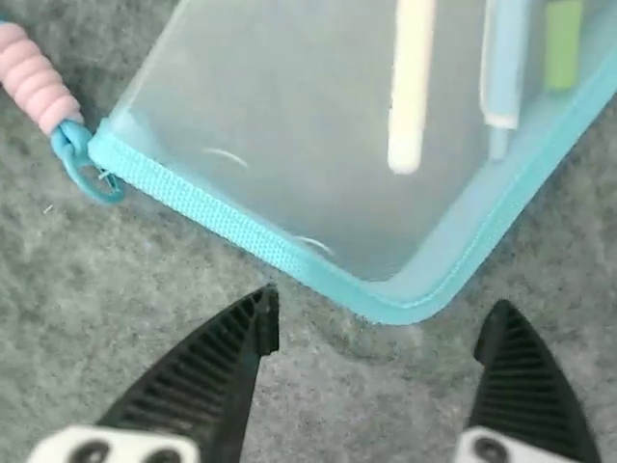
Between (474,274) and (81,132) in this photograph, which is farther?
(474,274)

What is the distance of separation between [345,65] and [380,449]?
15.6cm

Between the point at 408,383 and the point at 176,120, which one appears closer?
the point at 176,120

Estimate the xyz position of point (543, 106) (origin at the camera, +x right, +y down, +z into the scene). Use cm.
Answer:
(8.2, -4.6, 15.9)

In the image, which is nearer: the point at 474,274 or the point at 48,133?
the point at 48,133

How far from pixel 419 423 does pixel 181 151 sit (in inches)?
5.76

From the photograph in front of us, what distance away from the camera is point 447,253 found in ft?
0.544

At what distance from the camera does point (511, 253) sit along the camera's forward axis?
0.170 metres

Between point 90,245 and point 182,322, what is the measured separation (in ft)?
0.147

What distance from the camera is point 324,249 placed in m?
0.167

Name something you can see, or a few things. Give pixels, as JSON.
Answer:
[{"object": "ring", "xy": [93, 173]}]

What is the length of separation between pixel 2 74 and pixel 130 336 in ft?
0.329

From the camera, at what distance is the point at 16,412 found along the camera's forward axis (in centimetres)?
17.6

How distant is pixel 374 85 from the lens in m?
0.154

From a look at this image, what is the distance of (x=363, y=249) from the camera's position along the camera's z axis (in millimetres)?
167

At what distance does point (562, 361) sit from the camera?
18.1 centimetres

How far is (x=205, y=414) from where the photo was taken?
0.277 ft

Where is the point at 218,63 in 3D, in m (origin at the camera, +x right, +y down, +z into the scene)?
(-0.034, -0.058, 0.150)
